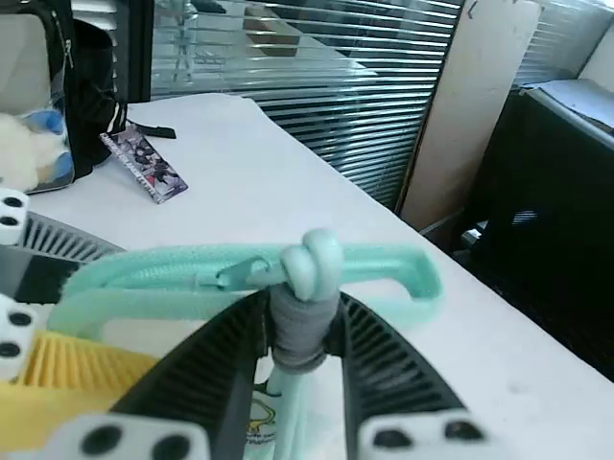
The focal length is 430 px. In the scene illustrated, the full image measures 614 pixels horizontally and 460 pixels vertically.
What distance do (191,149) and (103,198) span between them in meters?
0.152

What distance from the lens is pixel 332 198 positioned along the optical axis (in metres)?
0.574

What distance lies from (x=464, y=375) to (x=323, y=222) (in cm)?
23.1

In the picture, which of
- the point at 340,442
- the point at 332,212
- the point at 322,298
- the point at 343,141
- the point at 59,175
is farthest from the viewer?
the point at 343,141

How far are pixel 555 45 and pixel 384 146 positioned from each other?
0.666 m

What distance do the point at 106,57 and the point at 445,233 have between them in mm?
1226

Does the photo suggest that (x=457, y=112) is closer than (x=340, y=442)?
No

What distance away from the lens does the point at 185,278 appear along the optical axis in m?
0.146

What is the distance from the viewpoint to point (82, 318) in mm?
152

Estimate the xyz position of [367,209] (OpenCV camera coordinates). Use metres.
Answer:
(0.067, -0.028, 0.576)

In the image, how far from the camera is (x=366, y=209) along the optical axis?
1.888 feet

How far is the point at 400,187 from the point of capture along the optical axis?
3.930 feet

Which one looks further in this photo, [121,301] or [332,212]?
[332,212]

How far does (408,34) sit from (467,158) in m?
0.467

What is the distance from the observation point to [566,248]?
659 mm

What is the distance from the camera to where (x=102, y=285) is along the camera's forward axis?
152 millimetres

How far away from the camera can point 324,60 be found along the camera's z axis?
86.3 cm

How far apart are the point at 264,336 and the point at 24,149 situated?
15.07 inches

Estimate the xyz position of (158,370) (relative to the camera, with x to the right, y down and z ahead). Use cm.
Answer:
(-3.4, 3.0, 9.4)

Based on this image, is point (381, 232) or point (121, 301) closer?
point (121, 301)

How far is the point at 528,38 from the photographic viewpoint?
116.5 centimetres

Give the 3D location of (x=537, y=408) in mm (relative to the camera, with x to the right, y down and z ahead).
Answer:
(199, 161, 391)

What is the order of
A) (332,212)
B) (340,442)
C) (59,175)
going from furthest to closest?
1. (332,212)
2. (59,175)
3. (340,442)
